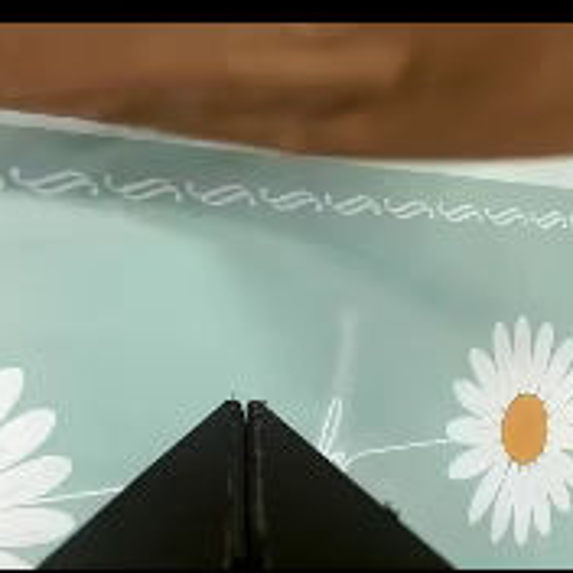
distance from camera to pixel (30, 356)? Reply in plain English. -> The depth of pixel (30, 356) is 277 mm.
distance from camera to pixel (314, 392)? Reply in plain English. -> The depth of pixel (314, 392) is 350 mm.
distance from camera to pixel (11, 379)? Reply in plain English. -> The depth of pixel (11, 379) is 273 mm.
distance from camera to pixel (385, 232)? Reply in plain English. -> The depth of pixel (385, 232) is 378 mm.
